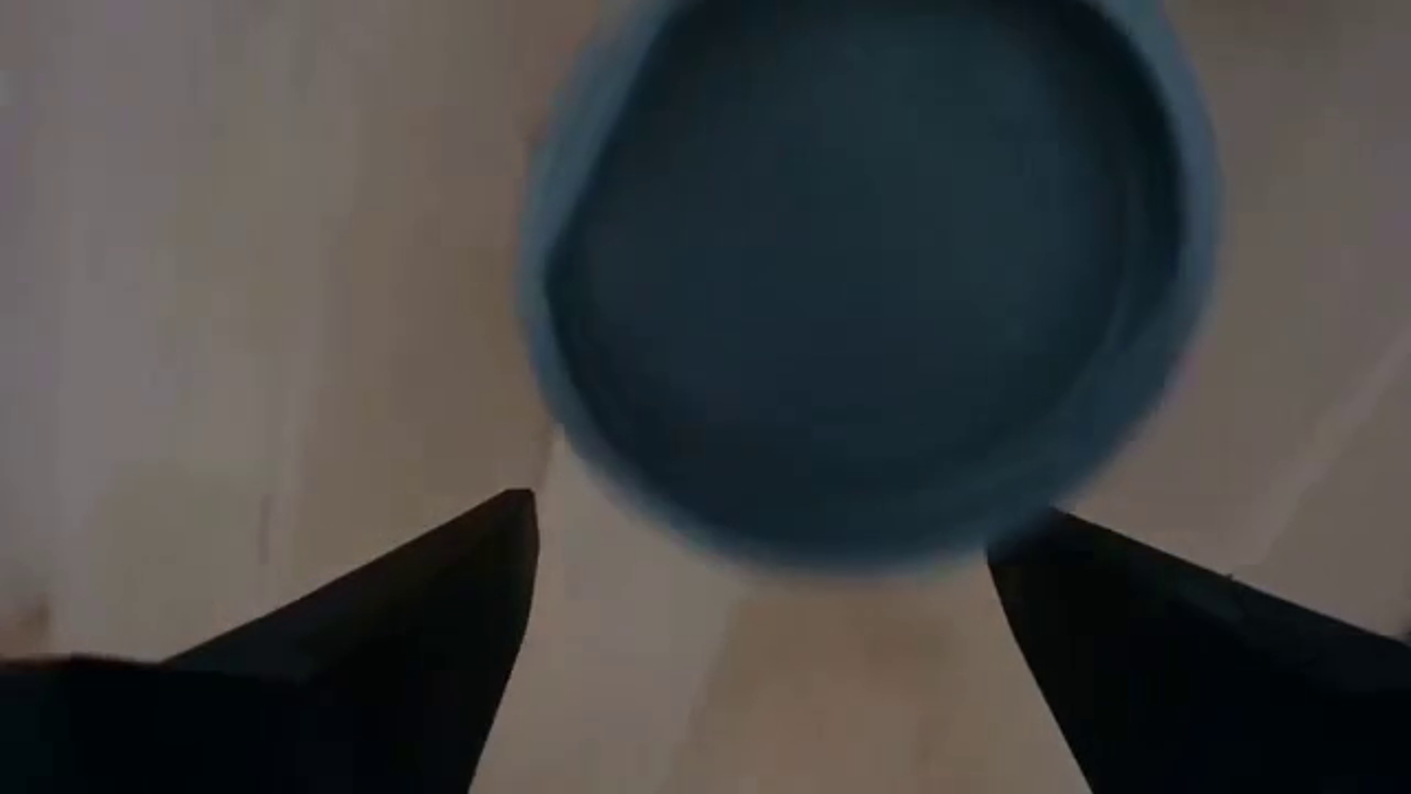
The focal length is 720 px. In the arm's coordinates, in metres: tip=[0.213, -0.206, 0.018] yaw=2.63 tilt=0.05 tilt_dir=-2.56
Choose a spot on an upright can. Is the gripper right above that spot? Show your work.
Upright can: at (869, 263)
Going straight down, the gripper lands at: (756, 443)
Gap right in the image ≈ 0.007 m
Gap up in the image ≈ 0.042 m
Image right, in the arm's axes = (cos(yaw), sin(yaw)) = (cos(2.63), sin(2.63)) = (-0.872, 0.490)
Image up, in the arm's axes = (-sin(yaw), cos(yaw)) = (-0.490, -0.872)
Move = gap right × image right + gap up × image up = 0.007 × (-0.872, 0.490) + 0.042 × (-0.490, -0.872) = (-0.027, -0.033) m
Goal = tip + move = (0.213, -0.206) + (-0.027, -0.033) = (0.186, -0.239) m
Distance to move = √((-0.027)² + (-0.033)²) = 0.043 m
Lined up (within 0.02 m)? 0.043 ≥ 0.02, so no
